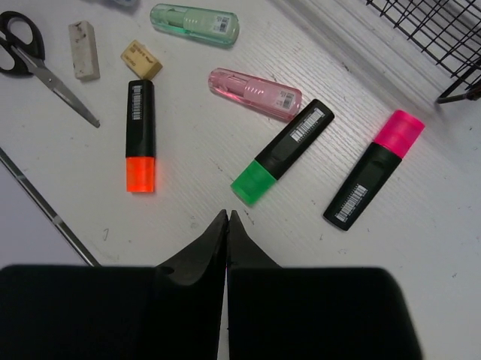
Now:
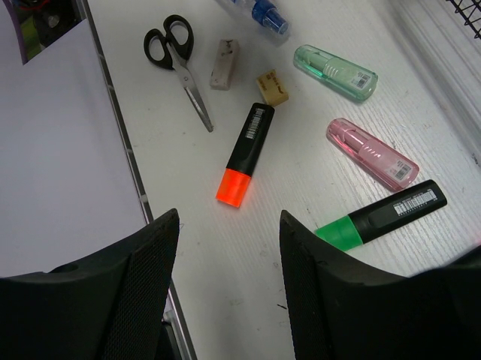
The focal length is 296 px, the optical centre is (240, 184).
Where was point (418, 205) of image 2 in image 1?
[310, 126]
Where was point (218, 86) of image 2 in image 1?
[86, 77]
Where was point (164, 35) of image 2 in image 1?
[4, 39]
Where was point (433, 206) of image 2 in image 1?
[324, 123]
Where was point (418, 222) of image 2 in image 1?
[318, 141]
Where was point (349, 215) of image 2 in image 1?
[256, 159]
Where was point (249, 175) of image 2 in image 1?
[152, 156]
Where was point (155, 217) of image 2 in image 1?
[76, 235]
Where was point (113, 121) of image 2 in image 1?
out of view
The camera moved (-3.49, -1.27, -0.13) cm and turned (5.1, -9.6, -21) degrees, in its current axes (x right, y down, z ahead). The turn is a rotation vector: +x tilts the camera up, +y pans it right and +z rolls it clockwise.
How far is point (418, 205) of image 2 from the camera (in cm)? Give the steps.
In image 1: (310, 126)
Lens distortion: small
With the camera's turn undone = (310, 126) rotated by (-5.1, 9.6, 21) degrees = (376, 189)
Disparity in x = 376 - 418 = -42 px
Pixels from centre = 376 - 240 = 136 px
Depth = (focal length * move right - pixels from centre * move ahead) / disparity = (296 * (-3.49) - 136 * (-0.13)) / (-42) = (-1033.04 - (-17.68)) / (-42) = -1015.36 / (-42) = 24.2 cm
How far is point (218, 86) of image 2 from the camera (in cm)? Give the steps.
In image 1: (86, 77)
Lens distortion: small
With the camera's turn undone = (86, 77) rotated by (-5.1, 9.6, 21) degrees = (186, 76)
Disparity in x = 186 - 218 = -32 px
Pixels from centre = 186 - 240 = -54 px
Depth = (focal length * move right - pixels from centre * move ahead) / disparity = (296 * (-3.49) - (-54) * (-0.13)) / (-32) = (-1033.04 - 7.02) / (-32) = -1040.06 / (-32) = 32.5 cm
